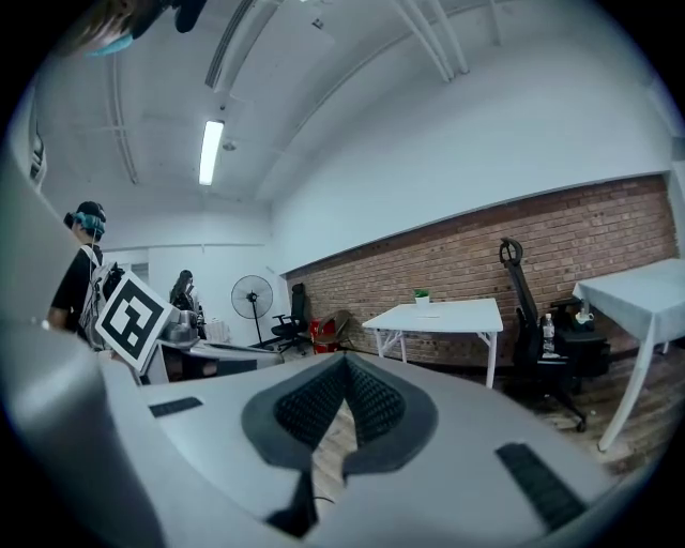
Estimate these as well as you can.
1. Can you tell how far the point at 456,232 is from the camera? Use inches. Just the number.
48.2
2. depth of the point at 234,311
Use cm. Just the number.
275.2
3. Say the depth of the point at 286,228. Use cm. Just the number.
303.9
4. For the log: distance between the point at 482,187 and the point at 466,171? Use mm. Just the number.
187
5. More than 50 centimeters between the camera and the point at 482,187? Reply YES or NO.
YES.
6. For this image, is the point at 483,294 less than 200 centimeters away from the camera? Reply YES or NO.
YES.
